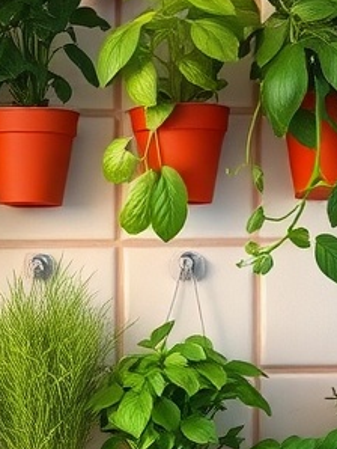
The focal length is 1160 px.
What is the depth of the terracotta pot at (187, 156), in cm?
114.1
